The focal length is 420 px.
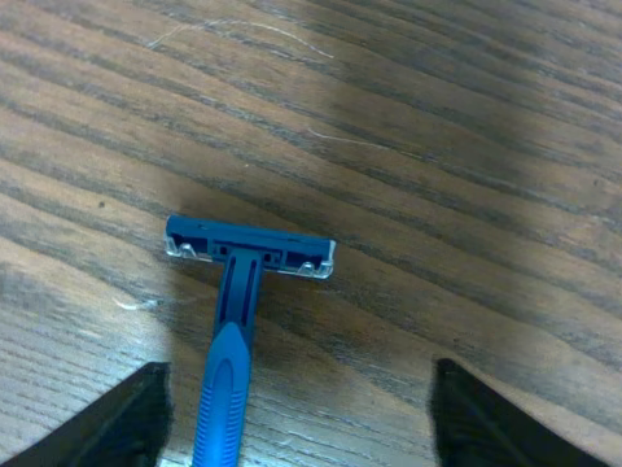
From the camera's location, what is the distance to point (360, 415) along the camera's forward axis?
113 millimetres

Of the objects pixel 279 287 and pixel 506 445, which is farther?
pixel 279 287

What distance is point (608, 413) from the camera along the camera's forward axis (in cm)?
11.6

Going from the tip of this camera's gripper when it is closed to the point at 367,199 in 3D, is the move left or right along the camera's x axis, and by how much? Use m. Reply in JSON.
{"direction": "right", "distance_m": 0.020}

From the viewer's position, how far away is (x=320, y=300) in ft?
0.369

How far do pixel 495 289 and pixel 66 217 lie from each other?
0.383 feet

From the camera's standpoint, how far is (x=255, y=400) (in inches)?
4.40

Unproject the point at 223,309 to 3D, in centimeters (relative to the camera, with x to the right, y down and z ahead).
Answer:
(-2.0, 1.8, 9.7)

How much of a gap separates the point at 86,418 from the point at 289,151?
0.076 m

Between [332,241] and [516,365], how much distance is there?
0.061 metres

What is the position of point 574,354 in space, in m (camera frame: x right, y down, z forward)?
(0.071, 0.033, 0.115)

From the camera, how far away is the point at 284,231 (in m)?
0.103

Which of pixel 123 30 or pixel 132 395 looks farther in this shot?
pixel 123 30

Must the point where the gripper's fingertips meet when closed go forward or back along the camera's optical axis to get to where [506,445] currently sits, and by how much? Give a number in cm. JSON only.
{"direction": "back", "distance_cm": 3.1}

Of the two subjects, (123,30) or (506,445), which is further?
(123,30)

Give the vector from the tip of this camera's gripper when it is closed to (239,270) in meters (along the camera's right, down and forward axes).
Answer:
(-0.011, -0.025, 0.003)

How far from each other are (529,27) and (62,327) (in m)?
0.149

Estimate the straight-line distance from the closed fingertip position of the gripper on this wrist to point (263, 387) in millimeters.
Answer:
20

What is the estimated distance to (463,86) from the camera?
0.114m

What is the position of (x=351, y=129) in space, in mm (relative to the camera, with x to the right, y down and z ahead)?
(11, -28, 113)

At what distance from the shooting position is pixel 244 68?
112 millimetres

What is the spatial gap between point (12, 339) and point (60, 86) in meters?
0.070

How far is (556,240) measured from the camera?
115 mm

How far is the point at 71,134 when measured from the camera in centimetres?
11.0

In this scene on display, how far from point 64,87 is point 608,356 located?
0.536 ft
